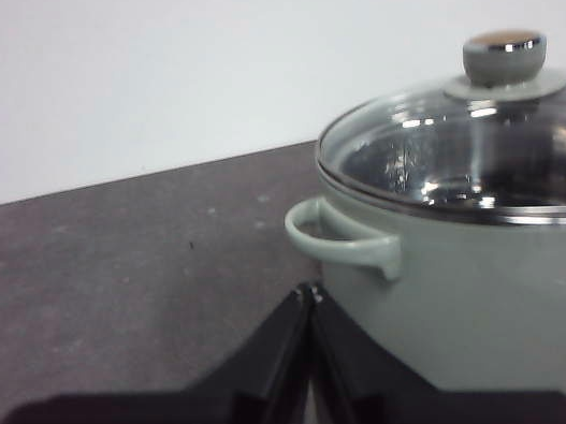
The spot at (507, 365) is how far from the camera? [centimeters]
23.5 cm

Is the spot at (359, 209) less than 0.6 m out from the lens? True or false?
true

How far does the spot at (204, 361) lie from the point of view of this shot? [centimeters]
36.5 cm

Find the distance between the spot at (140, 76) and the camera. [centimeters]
74.2 cm

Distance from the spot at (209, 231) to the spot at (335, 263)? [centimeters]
33.8 cm

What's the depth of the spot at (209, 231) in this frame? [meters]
0.565 m

